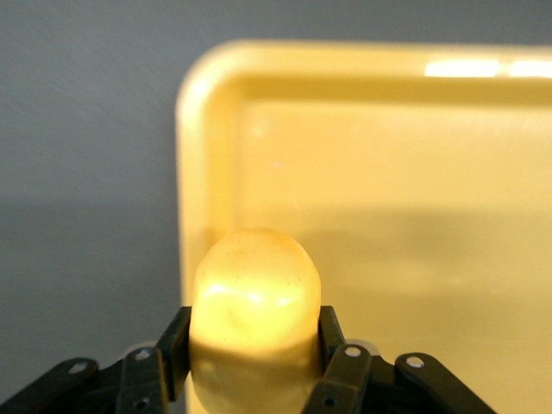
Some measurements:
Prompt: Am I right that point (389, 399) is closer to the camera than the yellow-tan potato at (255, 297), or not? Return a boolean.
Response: True

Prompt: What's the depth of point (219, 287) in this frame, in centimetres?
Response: 13.8

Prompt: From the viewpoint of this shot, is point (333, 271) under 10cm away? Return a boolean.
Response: False

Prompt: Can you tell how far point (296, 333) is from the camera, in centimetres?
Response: 13.5

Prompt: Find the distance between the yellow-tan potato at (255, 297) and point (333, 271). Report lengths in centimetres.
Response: 9.0

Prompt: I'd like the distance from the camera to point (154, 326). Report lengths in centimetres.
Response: 22.5

